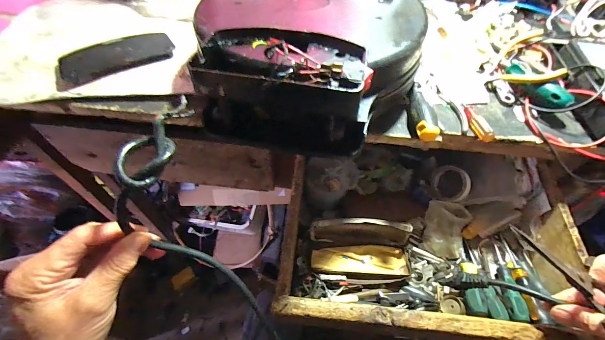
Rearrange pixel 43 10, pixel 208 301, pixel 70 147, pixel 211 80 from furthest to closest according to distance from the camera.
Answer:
pixel 208 301
pixel 43 10
pixel 70 147
pixel 211 80

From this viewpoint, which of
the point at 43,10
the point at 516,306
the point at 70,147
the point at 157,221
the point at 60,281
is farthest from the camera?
the point at 157,221

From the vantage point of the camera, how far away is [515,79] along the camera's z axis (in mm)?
399

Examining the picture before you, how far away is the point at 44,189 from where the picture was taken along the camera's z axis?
3.872 ft

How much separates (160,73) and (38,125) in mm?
244

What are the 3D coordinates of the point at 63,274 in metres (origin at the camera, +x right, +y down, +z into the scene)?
(-0.182, 0.080, 0.209)

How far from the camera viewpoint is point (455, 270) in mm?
351

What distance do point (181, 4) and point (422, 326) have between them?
66.9 centimetres

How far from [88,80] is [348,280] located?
495 mm

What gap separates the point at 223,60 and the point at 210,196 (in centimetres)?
60.9

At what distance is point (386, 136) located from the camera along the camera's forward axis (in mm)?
360

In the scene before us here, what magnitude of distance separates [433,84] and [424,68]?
39 millimetres

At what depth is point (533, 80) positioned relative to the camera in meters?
0.384

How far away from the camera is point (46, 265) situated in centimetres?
20.9

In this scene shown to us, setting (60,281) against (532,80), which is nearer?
(60,281)

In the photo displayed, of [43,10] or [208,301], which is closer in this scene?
[43,10]

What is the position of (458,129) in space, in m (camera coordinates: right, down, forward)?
(0.207, -0.054, 0.368)

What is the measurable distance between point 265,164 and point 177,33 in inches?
10.92

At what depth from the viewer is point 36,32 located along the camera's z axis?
512mm

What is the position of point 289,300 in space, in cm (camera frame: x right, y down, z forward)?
(-1.5, 15.4, 32.5)

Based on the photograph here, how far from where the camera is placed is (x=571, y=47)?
39.7 cm

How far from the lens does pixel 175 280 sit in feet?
3.277

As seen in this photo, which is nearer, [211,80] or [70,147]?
[211,80]
